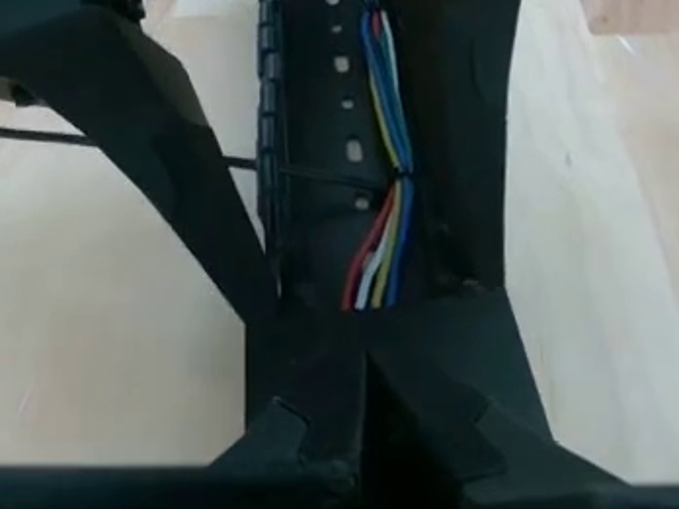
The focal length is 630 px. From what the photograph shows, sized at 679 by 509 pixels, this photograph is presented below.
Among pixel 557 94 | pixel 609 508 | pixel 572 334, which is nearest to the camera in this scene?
pixel 609 508

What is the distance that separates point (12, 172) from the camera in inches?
9.88

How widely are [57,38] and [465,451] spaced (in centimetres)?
9.3

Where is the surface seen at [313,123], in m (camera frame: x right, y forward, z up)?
(-0.007, 0.164, 0.034)

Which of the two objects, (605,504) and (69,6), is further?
(69,6)

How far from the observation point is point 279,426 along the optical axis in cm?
6.7

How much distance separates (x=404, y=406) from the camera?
77mm

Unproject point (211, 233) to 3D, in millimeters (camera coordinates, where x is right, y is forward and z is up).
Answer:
(-26, 128, 4)

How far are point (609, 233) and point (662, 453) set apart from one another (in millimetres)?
71

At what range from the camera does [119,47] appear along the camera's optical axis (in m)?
0.109

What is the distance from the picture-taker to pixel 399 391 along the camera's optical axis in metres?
0.079

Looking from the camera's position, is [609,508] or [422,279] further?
[422,279]

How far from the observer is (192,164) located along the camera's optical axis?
0.122 m

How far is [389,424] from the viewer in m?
0.084

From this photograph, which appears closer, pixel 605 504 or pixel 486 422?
pixel 605 504

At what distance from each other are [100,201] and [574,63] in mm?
195

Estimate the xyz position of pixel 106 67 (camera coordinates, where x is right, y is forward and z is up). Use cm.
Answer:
(-4.2, 10.9, 3.3)

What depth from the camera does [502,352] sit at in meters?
0.128

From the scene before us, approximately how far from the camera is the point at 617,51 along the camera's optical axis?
25.8 centimetres

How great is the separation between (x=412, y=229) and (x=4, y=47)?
9.1 cm

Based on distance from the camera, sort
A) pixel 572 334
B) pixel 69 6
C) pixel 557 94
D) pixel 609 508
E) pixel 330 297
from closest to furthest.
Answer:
pixel 609 508
pixel 69 6
pixel 330 297
pixel 572 334
pixel 557 94

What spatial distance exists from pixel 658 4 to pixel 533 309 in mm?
170

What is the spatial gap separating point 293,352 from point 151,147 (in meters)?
0.049
